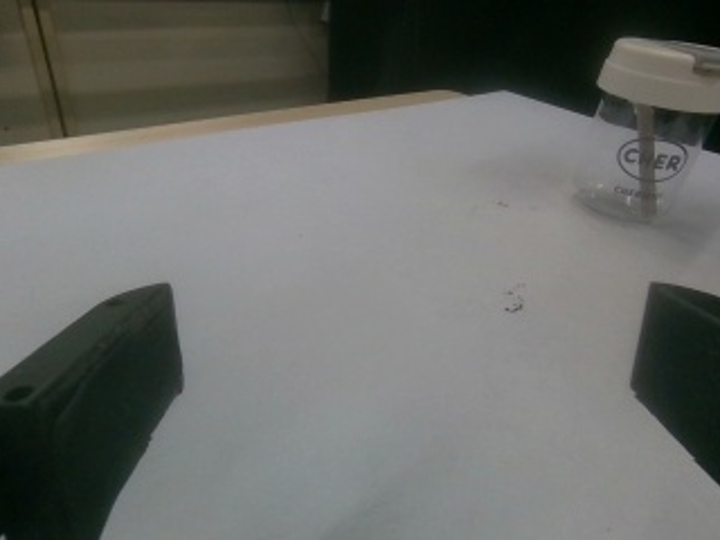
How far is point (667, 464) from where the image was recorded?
182 millimetres

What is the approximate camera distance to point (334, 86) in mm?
1758

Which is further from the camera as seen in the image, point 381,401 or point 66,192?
point 66,192

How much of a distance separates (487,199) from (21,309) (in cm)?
30.0

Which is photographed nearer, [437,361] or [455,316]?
[437,361]

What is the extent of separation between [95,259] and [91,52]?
4.397 ft

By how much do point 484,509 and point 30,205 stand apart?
0.305 metres

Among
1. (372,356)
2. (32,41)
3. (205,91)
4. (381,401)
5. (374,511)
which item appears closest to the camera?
(374,511)

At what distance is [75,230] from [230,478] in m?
0.193

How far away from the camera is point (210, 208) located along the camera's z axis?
0.317 m

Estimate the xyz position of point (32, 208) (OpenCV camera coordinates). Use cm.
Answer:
(-20.0, -3.8, 29.6)

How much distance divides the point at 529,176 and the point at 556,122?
0.203 meters

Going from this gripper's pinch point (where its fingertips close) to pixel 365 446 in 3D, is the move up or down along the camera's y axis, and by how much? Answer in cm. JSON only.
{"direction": "down", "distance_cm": 5.6}

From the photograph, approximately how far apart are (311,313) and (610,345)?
0.482 feet

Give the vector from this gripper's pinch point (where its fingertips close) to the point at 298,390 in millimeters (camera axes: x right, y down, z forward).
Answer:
(-34, 41, 82)

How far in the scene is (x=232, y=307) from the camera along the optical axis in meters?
0.236

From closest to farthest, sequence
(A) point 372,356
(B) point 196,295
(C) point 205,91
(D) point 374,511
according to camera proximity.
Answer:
1. (D) point 374,511
2. (A) point 372,356
3. (B) point 196,295
4. (C) point 205,91

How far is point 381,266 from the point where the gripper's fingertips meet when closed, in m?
0.165

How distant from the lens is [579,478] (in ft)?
0.569

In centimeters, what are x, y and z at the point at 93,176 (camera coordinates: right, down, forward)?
(-18.7, -6.5, 34.0)

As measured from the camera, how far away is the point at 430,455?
17.6cm

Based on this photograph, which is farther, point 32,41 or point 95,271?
point 32,41

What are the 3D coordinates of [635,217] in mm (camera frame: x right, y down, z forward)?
(201, -39, 355)

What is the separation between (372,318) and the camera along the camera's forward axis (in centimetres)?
23.9

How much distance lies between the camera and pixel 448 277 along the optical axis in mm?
274

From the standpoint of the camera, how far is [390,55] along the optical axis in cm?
138.5

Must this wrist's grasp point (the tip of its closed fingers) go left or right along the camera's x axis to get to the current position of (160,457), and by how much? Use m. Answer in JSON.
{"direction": "left", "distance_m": 0.077}
